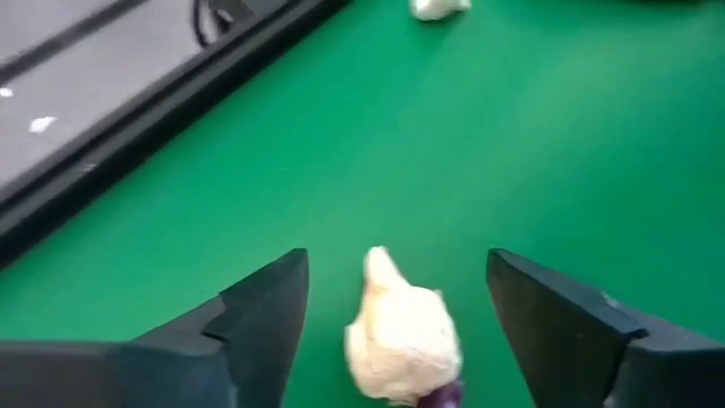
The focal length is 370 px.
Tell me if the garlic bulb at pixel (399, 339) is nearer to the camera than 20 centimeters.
Yes.
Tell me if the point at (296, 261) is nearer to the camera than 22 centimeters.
Yes.
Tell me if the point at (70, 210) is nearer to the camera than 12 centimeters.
No.
